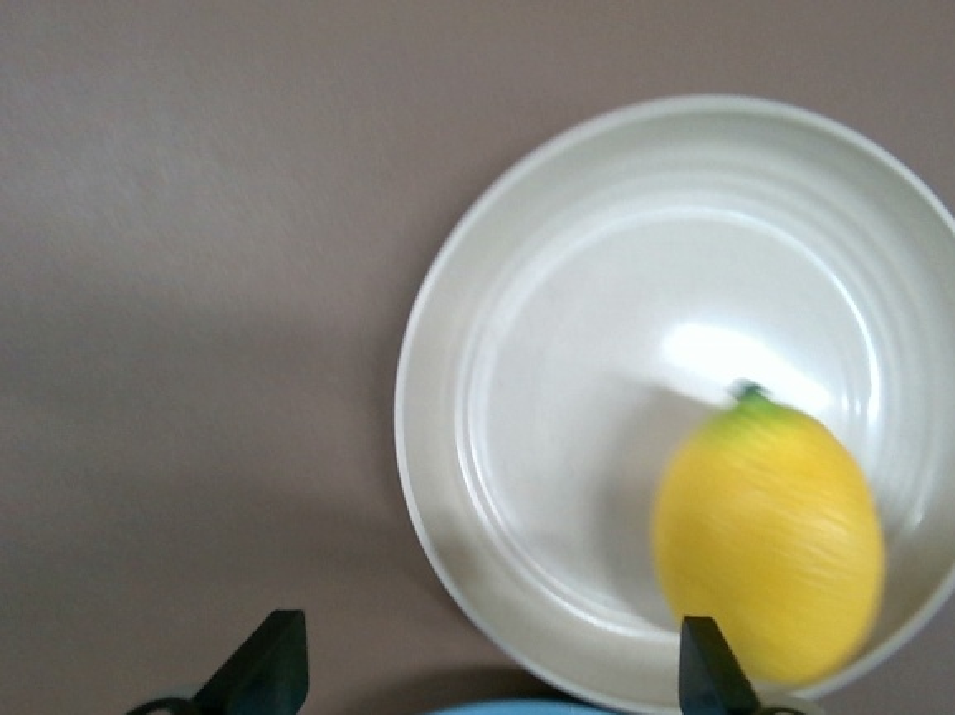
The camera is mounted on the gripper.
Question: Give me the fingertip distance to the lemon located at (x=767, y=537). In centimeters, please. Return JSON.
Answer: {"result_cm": 8.1}

